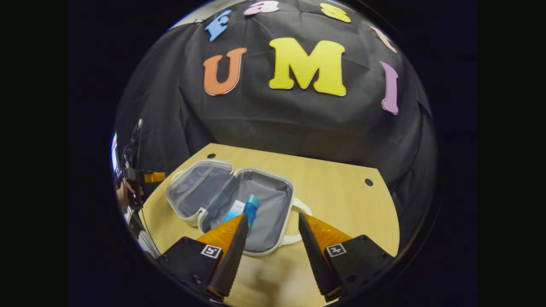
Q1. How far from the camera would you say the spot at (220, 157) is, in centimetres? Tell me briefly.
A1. Measured from the camera, the spot at (220, 157) is 75.0 cm away.

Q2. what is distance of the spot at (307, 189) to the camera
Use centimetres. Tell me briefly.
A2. Along the camera's viewing axis, the spot at (307, 189) is 54.0 cm out.

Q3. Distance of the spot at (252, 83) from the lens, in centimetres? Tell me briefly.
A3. The depth of the spot at (252, 83) is 59.7 cm.

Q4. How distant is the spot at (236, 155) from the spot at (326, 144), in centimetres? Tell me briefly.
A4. Going straight from the spot at (326, 144) to the spot at (236, 155) covers 49.9 cm.

